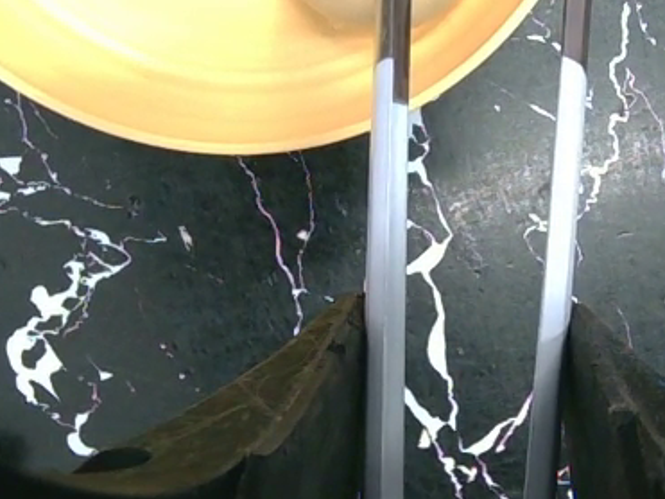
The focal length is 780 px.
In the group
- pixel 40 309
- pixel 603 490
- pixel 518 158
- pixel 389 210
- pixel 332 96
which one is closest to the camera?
pixel 603 490

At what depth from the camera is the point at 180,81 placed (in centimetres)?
23.5

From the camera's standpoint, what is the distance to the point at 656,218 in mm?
250

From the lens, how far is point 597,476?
0.09 m

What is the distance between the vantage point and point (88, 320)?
10.72 inches

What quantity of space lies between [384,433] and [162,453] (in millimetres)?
57

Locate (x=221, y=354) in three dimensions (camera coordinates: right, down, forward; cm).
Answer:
(-3.5, 3.5, 27.4)

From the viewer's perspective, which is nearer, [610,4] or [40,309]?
[610,4]

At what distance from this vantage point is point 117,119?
222 millimetres

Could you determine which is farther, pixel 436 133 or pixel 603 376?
pixel 436 133

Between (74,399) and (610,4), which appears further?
(74,399)

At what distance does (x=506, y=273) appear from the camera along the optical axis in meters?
0.26

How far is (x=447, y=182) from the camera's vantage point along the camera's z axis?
0.820ft

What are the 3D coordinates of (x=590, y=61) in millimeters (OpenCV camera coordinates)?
(82, -60, 234)

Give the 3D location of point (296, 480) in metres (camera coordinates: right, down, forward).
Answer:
(-0.003, 0.023, 0.082)

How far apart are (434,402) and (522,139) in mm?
99

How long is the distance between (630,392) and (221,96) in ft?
0.55

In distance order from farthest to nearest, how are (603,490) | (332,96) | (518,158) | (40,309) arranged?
(40,309)
(518,158)
(332,96)
(603,490)

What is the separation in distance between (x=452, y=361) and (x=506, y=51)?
0.11 m

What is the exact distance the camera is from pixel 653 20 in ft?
0.75

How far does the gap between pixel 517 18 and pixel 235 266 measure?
121 millimetres

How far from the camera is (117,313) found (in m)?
0.27

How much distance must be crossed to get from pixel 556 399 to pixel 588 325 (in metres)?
0.01
